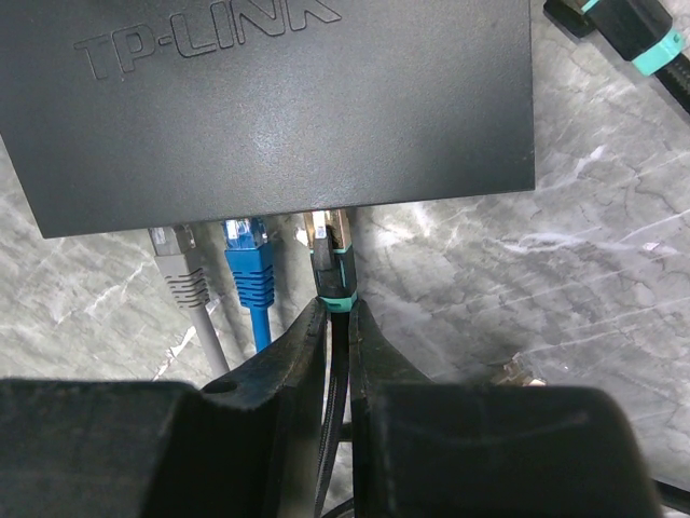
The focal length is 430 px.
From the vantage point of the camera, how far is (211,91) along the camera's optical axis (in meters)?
0.112

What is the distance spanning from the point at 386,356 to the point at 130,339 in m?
0.145

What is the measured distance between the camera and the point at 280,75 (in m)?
0.106

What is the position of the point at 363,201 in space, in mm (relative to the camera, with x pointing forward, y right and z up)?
(110, 3, 14)

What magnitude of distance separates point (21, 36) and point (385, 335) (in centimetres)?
14.2

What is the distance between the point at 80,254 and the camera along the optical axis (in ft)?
0.587

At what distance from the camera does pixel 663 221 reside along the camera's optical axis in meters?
0.116

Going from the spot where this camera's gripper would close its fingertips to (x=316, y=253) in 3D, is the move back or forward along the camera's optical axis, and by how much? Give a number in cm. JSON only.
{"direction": "back", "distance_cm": 1.9}

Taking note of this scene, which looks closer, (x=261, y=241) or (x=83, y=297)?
(x=261, y=241)

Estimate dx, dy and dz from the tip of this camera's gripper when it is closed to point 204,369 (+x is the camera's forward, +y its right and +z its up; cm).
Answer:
(3.3, -5.9, -3.0)

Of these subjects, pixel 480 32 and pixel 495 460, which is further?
pixel 480 32

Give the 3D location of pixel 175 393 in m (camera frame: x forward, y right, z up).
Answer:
(0.033, -0.014, -0.011)

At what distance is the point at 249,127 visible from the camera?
0.112m

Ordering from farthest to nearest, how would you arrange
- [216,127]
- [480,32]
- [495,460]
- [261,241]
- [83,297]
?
[83,297] → [261,241] → [216,127] → [480,32] → [495,460]

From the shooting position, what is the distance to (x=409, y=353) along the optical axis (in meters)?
0.152

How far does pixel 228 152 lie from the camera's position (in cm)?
11.7

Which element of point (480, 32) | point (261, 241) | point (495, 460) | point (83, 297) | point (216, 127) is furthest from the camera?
point (83, 297)

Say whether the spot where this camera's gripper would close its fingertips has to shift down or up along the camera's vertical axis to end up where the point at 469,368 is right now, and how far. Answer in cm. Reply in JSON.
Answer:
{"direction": "down", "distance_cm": 2.0}

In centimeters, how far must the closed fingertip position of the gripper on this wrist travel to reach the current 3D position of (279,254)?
2.9

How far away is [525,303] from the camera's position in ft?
0.440

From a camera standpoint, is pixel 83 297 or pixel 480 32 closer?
pixel 480 32

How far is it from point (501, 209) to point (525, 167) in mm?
31

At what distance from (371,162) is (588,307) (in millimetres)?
81

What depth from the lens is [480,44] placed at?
9.1cm

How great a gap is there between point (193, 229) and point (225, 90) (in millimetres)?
64

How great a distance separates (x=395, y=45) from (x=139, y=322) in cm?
15.5

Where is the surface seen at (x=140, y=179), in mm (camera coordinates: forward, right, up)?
(127, -64, 23)
